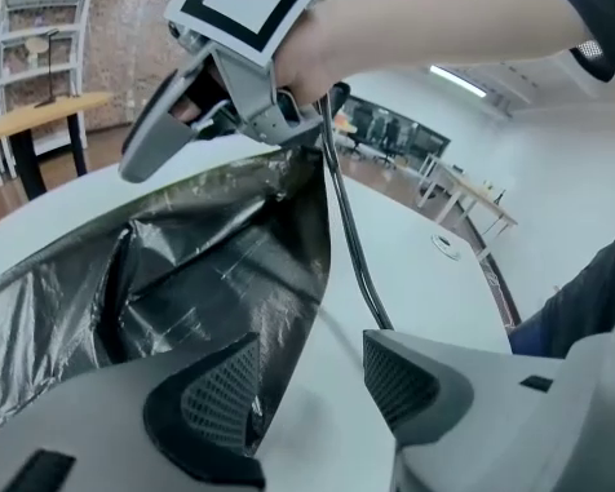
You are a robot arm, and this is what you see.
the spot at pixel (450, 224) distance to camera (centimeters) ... 287.0
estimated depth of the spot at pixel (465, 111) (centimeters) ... 312.4
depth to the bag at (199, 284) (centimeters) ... 14.1
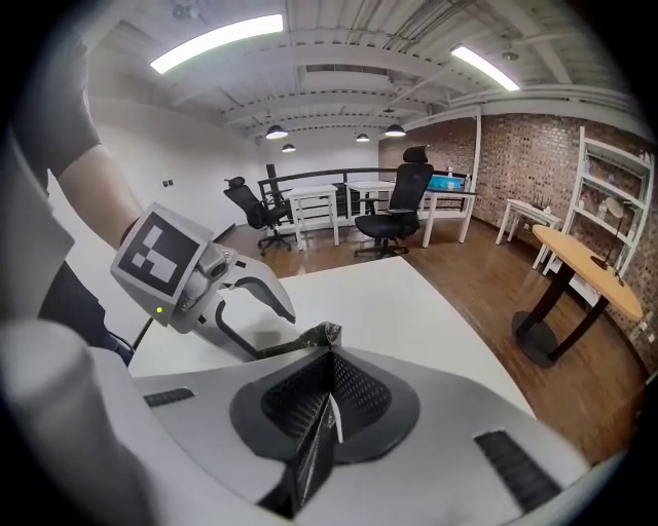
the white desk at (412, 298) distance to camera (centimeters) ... 25.3
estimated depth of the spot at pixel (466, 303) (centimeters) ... 106.8
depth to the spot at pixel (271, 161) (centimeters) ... 510.0
